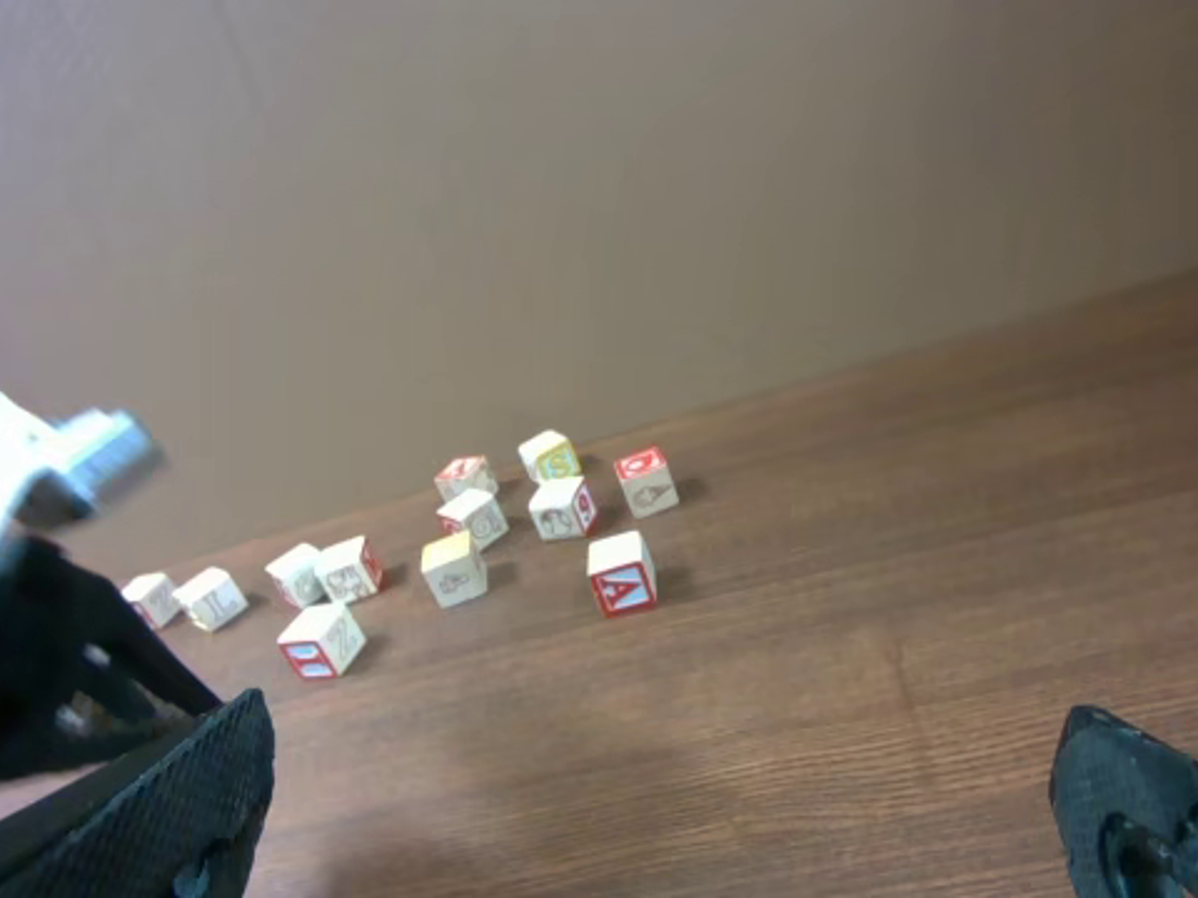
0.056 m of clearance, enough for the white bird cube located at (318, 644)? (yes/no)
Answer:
Yes
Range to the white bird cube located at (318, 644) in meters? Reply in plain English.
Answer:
0.448 m or so.
